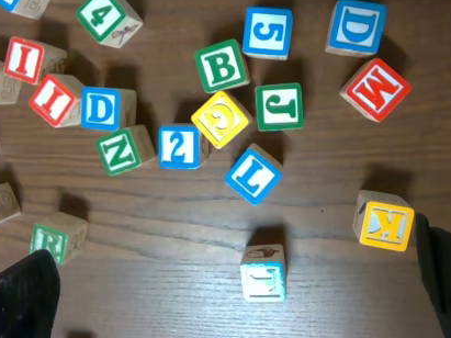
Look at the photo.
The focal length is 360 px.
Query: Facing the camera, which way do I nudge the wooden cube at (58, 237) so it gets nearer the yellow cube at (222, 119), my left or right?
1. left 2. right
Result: 1
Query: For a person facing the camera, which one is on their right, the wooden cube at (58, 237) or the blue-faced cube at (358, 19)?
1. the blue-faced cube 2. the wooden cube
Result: 2
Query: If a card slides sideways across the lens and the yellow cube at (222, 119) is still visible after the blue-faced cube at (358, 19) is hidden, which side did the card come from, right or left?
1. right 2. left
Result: 1
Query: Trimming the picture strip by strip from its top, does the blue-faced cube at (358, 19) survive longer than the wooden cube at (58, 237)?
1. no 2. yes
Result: 1
